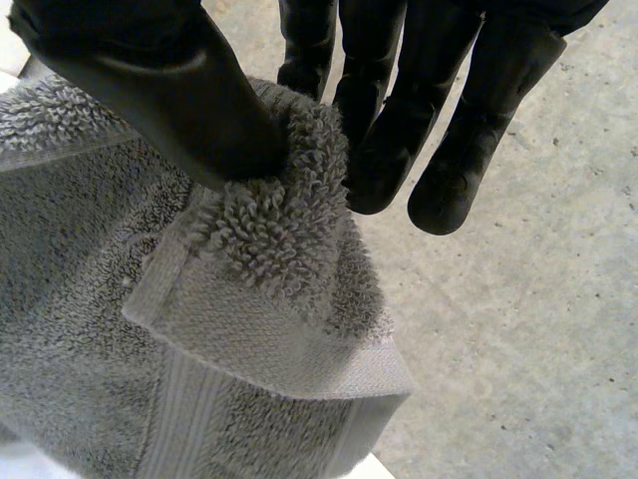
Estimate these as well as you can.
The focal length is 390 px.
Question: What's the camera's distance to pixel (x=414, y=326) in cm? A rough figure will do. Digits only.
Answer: 68

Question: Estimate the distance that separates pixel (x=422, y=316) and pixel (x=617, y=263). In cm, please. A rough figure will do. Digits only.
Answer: 30

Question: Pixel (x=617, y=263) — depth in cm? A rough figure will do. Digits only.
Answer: 59

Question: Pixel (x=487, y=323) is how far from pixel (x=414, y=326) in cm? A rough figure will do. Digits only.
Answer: 12

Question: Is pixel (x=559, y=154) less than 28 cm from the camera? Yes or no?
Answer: No.

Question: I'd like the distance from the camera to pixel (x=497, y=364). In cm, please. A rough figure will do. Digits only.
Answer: 64

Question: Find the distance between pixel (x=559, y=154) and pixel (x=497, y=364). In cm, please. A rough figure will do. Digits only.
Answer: 35

